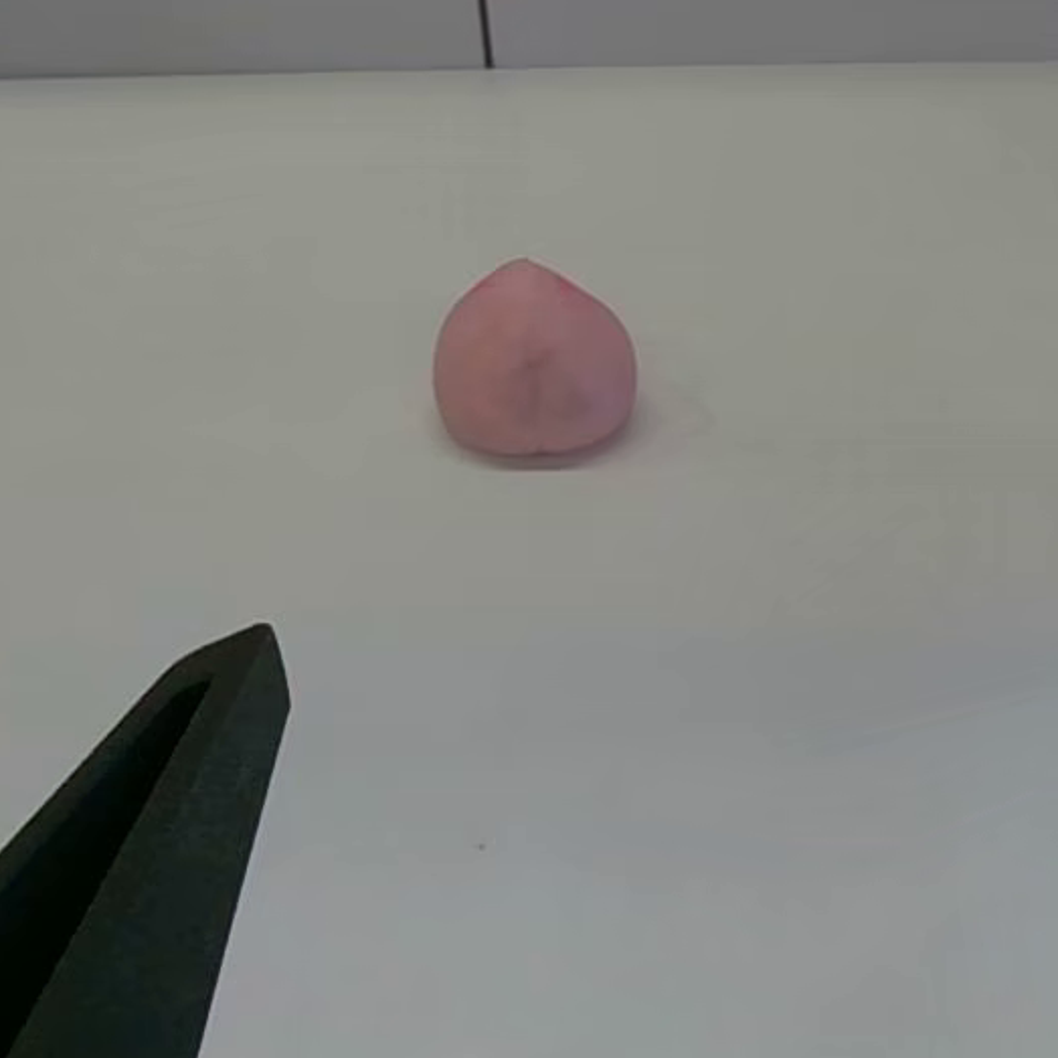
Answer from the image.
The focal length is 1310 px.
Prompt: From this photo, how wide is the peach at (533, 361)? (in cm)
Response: ~6.3 cm

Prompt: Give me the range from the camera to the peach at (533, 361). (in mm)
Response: ~396 mm

